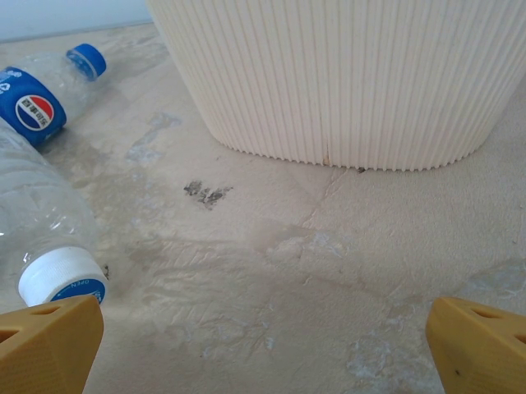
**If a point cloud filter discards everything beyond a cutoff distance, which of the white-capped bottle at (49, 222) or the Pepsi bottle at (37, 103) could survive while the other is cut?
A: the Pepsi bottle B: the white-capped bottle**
B

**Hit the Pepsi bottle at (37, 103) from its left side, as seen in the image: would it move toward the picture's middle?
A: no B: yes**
B

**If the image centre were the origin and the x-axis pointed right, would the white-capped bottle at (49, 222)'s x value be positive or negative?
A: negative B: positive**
A

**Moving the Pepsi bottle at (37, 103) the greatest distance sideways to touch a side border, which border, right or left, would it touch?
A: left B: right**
B

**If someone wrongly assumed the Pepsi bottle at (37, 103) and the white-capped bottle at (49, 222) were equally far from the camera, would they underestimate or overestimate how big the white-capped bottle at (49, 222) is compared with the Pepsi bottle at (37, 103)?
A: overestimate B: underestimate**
A

